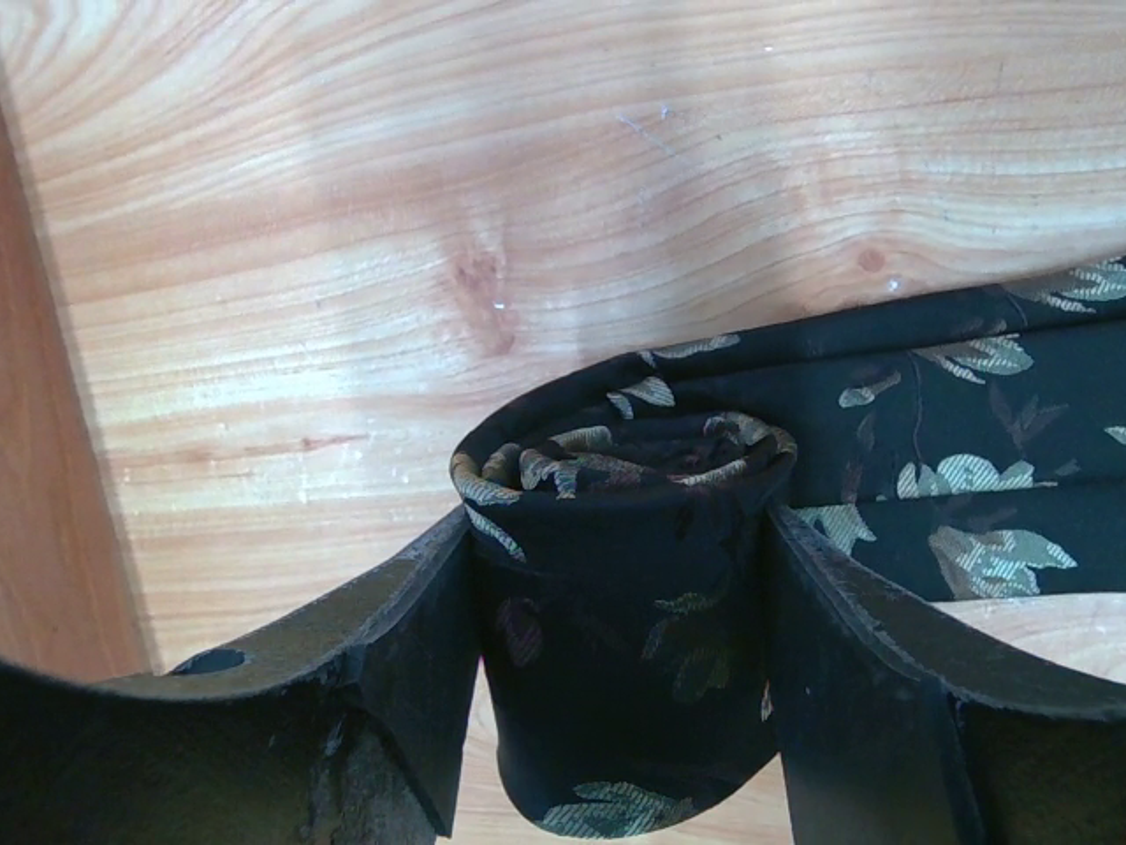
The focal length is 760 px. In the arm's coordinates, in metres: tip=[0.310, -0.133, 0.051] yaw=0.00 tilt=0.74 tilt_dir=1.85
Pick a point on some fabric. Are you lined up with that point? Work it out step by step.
Fabric: at (1082, 430)
Spot straight below the gripper: (626, 518)
Gap right in the picture ≈ 0.088 m
Gap up in the picture ≈ 0.018 m
Picture right, in the arm's axes = (cos(yaw), sin(yaw)) = (cos(0.00), sin(0.00)) = (1.000, 0.000)
Picture up, in the arm's axes = (-sin(yaw), cos(yaw)) = (0.000, 1.000)
Move = gap right * picture right + gap up * picture up = 0.088 * (1.000, 0.000) + 0.018 * (0.000, 1.000) = (0.088, 0.018) m
Goal = tip + move = (0.310, -0.133) + (0.088, 0.018) = (0.398, -0.115) m
Length of the move = sqrt(0.088^2 + 0.018^2) = 0.090 m
Lined up (within 0.02 m)? 0.090 >= 0.02, so no
